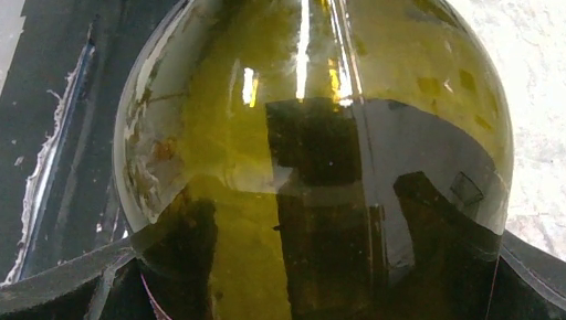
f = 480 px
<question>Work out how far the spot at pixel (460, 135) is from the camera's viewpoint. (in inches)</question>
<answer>Its depth is about 3 inches.</answer>
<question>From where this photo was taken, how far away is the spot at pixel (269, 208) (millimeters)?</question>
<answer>Approximately 70 millimeters.</answer>
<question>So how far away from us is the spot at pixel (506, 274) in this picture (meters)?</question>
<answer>It's about 0.09 meters away.</answer>
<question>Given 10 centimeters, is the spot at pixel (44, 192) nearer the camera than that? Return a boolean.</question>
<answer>false</answer>
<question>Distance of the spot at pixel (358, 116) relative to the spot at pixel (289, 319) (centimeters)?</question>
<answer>It's about 3 centimeters.</answer>
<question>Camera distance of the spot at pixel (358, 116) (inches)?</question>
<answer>About 3 inches.</answer>
